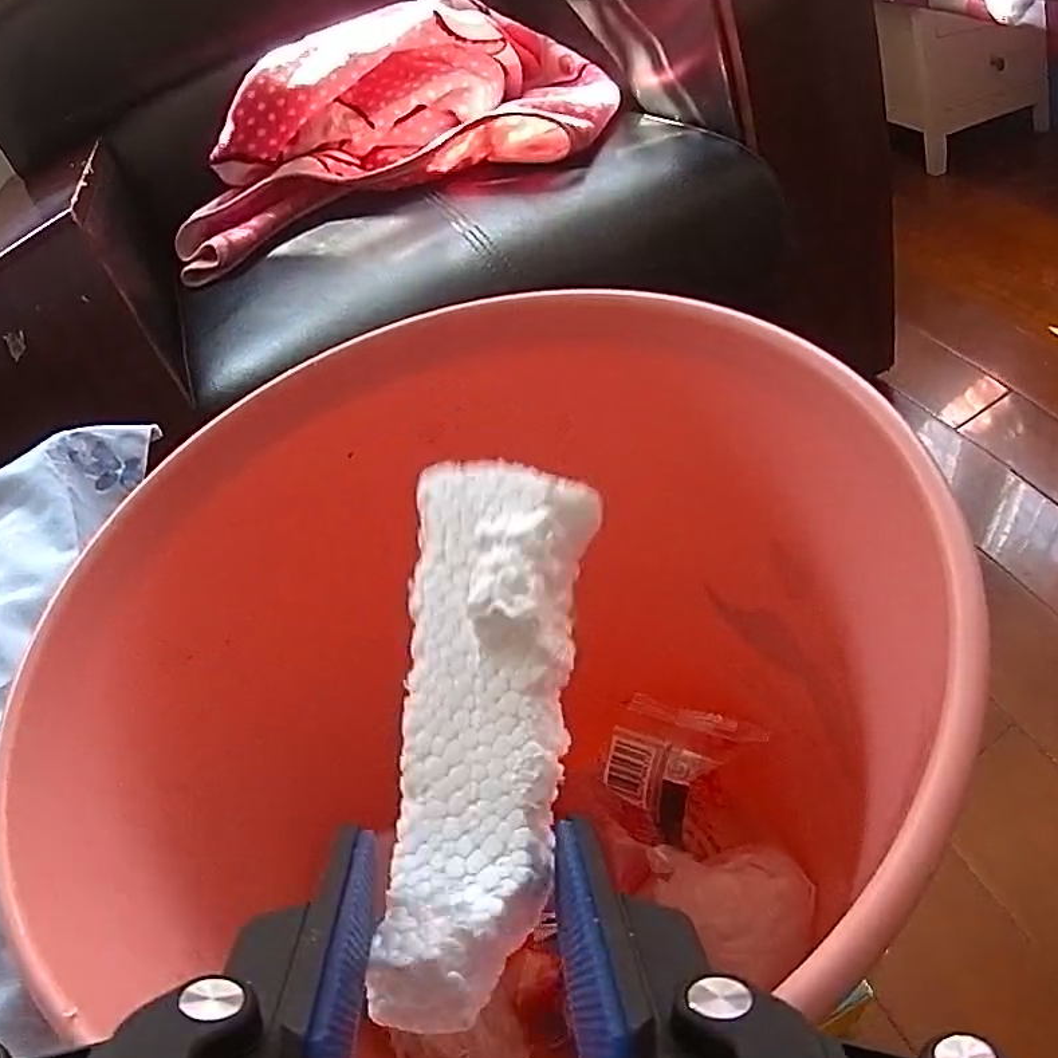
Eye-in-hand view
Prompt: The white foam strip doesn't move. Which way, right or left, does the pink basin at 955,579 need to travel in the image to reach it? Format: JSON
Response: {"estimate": "left"}

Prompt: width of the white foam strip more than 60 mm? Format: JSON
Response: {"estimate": false}

